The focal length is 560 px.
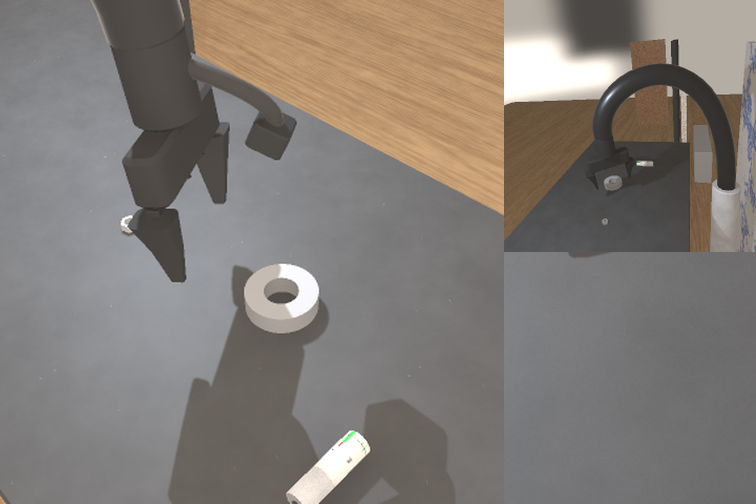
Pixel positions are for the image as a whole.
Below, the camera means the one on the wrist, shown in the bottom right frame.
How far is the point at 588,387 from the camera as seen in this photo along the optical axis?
178mm

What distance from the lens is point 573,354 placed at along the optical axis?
6.78 inches

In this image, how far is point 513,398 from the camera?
7.01 inches

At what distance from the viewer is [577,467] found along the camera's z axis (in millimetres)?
191

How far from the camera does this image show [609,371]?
175 millimetres

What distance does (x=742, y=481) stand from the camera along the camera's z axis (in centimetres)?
19.6
